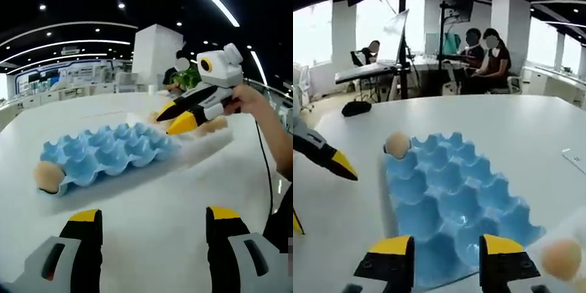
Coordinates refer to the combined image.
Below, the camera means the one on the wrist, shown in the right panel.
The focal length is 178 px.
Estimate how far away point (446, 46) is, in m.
1.551
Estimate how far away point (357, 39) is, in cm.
320.2
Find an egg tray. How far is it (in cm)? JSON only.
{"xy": [452, 194], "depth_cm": 20.3}
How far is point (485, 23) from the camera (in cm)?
385.6
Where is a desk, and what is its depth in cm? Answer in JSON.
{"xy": [510, 127], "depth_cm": 44.0}
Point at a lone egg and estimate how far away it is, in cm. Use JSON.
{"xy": [397, 145], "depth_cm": 26.1}
